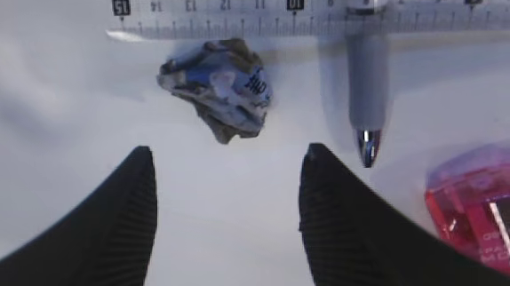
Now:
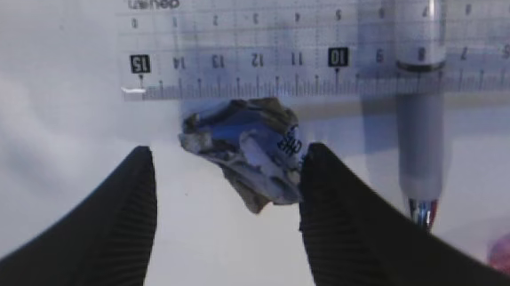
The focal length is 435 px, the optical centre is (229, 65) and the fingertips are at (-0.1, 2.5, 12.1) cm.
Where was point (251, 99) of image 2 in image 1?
[219, 41]
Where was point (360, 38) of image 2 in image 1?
out of view
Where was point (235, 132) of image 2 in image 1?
[207, 73]
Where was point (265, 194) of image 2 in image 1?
[231, 124]
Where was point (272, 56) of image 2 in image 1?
[238, 0]
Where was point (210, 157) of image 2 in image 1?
[183, 92]
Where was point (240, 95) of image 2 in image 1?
[210, 36]
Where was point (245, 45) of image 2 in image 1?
out of view
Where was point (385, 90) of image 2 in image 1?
[335, 31]
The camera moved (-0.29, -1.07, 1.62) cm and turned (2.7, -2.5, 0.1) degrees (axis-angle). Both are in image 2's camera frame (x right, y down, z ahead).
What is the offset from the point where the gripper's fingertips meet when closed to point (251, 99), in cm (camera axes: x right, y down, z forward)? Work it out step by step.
Same point in image 1: (219, 41)
Lens distortion: small
Corrected for the turn = (219, 41) rotated by (-2.7, 2.5, -0.1) degrees = (238, 62)
Parallax in y = 62 − 99 = -37 px
Pixels from centre = 62 − 65 = -3 px
Depth = (focal length × move down − pixels from centre × move ahead) ÷ parallax = (435 × (-1.07) − (-3) × 1.62) ÷ (-37) = (-465.45 − (-4.86)) ÷ (-37) = -460.59 ÷ (-37) = 12.4 cm
Right of the camera = (x − centre x) × depth ÷ focal length = (251 − 229) × 12.4 ÷ 435 = 0.6 cm
Down from the camera = (y − centre y) × depth ÷ focal length = (99 − 65) × 12.4 ÷ 435 = 1.0 cm
Offset = (right, down, depth) − fingertips = (0.6, 1.0, 12.4) − (-0.1, 2.5, 12.1) = (0.7, -1.5, 0.3) cm
If I closed now, would that point be between the fingertips? maybe
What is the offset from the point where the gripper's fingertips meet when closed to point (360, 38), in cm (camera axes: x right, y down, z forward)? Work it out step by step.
Same point in image 1: out of view, so can't triangulate
Estimated depth ≈ 11.1 cm
Right of the camera = (x − centre x) × depth ÷ focal length = (360 − 229) × 11.1 ÷ 435 = 3.3 cm
Down from the camera = (y − centre y) × depth ÷ focal length = (38 − 65) × 11.1 ÷ 435 = -0.7 cm
Offset = (right, down, depth) − fingertips = (3.3, -0.7, 11.1) − (-0.1, 2.5, 12.1) = (3.4, -3.2, -1.0) cm
If I closed now, would that point be between the fingertips? no
